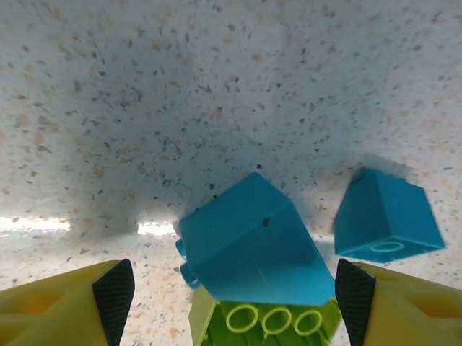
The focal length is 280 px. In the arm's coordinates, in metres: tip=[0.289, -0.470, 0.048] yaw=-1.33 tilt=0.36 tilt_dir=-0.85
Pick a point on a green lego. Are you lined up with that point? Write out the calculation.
Green lego: pixel (267, 320)
Going straight down, the gripper lands at: (233, 274)
Offset right in the picture ≈ 0.017 m
Offset up in the picture ≈ -0.032 m
Picture right, in the arm's axes = (cos(yaw), sin(yaw)) = (cos(-1.33), sin(-1.33)) = (0.238, -0.971)
Picture up, in the arm's axes = (-sin(yaw), cos(yaw)) = (0.971, 0.238)
Move = offset right · picture right + offset up · picture up = 0.017 · (0.238, -0.971) + (-0.032) · (0.971, 0.238) = (-0.027, -0.024) m
Target = tip + move = (0.289, -0.470) + (-0.027, -0.024) = (0.262, -0.494) m
Distance to move = √((-0.027)² + (-0.024)²) = 0.036 m
Lined up (within 0.02 m)? 0.036 ≥ 0.02, so no
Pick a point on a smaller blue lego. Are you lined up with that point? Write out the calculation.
Smaller blue lego: pixel (386, 217)
Going straight down, the gripper lands at: (233, 274)
Offset right in the picture ≈ 0.063 m
Offset up in the picture ≈ 0.011 m
Picture right, in the arm's axes = (cos(yaw), sin(yaw)) = (cos(-1.33), sin(-1.33)) = (0.238, -0.971)
Picture up, in the arm's axes = (-sin(yaw), cos(yaw)) = (0.971, 0.238)
Move = offset right · picture right + offset up · picture up = 0.063 · (0.238, -0.971) + 0.011 · (0.971, 0.238) = (0.026, -0.059) m
Target = tip + move = (0.289, -0.470) + (0.026, -0.059) = (0.315, -0.529) m
Distance to move = √(0.026² + (-0.059)²) = 0.064 m
Lined up (within 0.02 m)? 0.064 ≥ 0.02, so no
